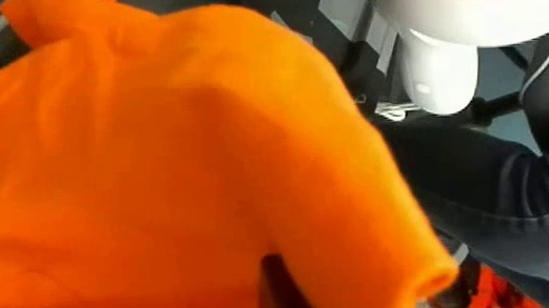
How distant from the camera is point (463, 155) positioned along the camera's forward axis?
83.7 centimetres

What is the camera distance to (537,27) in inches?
14.68

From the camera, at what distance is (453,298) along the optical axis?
174.6 centimetres

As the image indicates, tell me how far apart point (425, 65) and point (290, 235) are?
1.022ft

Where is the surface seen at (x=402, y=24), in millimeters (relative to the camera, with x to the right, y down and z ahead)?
(62, -64, 403)

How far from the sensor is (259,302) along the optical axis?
0.156m

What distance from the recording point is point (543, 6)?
14.49 inches

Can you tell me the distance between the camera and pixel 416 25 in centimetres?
39.6

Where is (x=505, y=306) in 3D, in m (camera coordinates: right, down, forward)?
(0.485, 0.328, 1.713)

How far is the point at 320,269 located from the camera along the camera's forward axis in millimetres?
136

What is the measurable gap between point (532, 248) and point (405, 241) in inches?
27.19

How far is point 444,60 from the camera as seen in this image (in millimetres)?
426

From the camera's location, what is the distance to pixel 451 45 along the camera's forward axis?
414 millimetres

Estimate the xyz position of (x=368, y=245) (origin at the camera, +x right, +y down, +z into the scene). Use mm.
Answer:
(15, 15, 128)
